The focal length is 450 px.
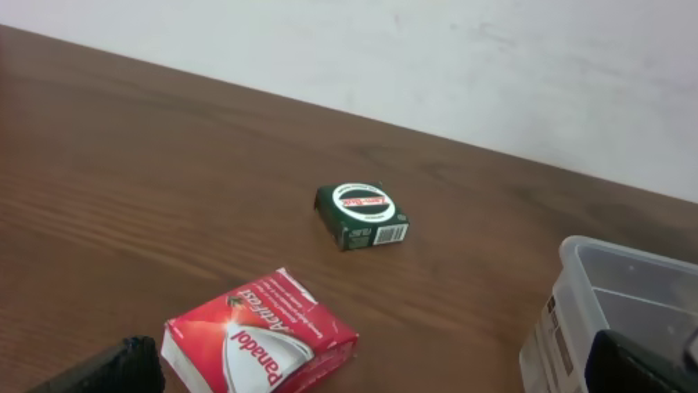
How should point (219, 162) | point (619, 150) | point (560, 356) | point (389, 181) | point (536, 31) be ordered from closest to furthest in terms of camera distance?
point (560, 356) < point (219, 162) < point (389, 181) < point (536, 31) < point (619, 150)

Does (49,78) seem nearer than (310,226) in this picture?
No

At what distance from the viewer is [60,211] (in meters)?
0.35

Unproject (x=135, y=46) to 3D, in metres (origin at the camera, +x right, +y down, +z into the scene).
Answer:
(-0.288, -0.203, 0.613)

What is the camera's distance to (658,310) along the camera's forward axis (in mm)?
292

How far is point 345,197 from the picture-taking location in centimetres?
39.0

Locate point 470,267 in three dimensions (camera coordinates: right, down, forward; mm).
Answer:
(107, 63, 393)

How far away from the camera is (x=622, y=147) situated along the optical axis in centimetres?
58.8

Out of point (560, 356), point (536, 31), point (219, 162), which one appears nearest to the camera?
point (560, 356)

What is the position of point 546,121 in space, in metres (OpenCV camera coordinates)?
(0.260, -0.100, 0.583)

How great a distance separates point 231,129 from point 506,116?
350 millimetres

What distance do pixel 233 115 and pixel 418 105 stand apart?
0.785 feet

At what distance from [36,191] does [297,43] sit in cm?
34.1

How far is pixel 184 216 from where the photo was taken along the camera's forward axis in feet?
1.23

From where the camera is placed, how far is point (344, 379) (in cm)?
27.6

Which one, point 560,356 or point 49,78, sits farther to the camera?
point 49,78

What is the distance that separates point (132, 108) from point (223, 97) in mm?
112

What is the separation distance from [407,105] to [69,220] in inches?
16.21

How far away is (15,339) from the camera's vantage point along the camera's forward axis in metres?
0.26

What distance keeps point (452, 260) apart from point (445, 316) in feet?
0.23

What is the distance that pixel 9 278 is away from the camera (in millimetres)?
289

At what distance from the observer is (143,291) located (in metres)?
0.30

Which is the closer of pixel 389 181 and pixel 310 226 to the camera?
pixel 310 226
